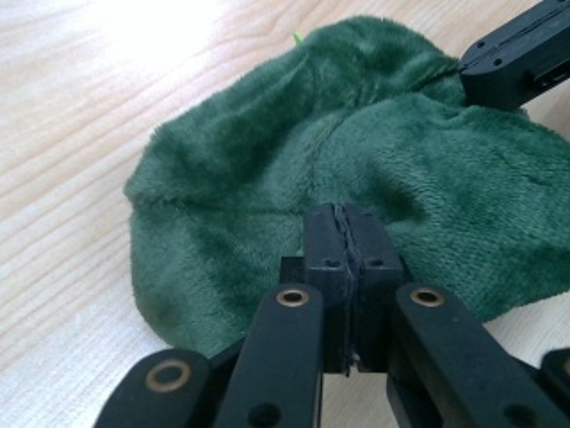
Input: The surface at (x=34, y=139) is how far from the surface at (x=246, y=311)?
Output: 0.153 meters
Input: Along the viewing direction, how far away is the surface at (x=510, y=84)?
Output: 0.132 meters
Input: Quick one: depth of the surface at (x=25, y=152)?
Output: 0.186 meters
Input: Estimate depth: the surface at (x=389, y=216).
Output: 0.110 meters
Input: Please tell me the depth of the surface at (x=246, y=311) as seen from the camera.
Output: 0.103 meters
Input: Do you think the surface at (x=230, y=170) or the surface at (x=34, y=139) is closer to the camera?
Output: The surface at (x=230, y=170)
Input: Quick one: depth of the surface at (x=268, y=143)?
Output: 0.138 meters
